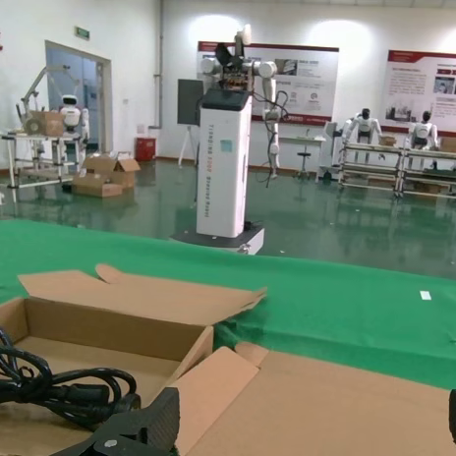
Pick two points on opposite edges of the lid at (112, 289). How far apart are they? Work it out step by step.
Real span ≈ 32.8 cm
Edges: (21, 275), (244, 309)
Apparent span = sqrt((244 - 21)^2 + (309 - 275)^2) = 226 px
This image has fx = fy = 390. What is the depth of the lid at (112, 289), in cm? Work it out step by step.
Depth = focal length * real span / apparent span = 390 * 32.8 / 226 = 56.6 cm
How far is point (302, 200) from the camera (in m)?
5.164
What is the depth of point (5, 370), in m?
0.363
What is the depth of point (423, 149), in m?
5.757
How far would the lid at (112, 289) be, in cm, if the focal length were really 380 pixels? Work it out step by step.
Depth = focal length * real span / apparent span = 380 * 32.8 / 226 = 55.2 cm
